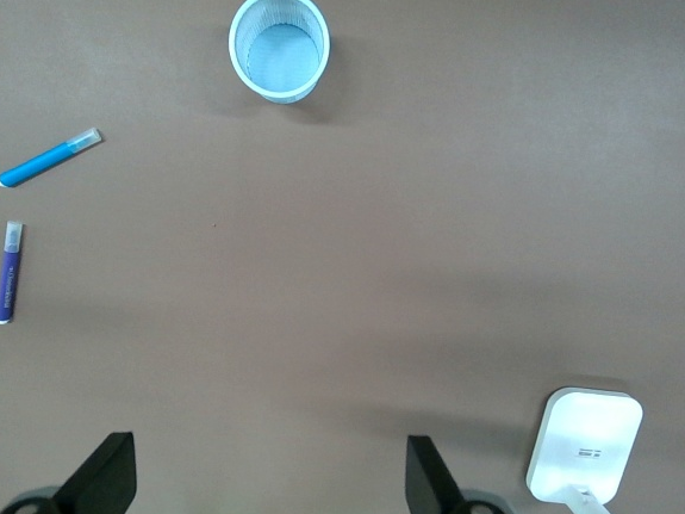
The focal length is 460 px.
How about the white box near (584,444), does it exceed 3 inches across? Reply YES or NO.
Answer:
YES
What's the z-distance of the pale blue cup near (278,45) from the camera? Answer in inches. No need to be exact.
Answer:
About 19 inches.
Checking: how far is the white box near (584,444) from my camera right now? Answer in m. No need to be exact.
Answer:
0.60 metres.
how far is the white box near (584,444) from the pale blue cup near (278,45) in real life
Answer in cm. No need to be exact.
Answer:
roughly 62 centimetres
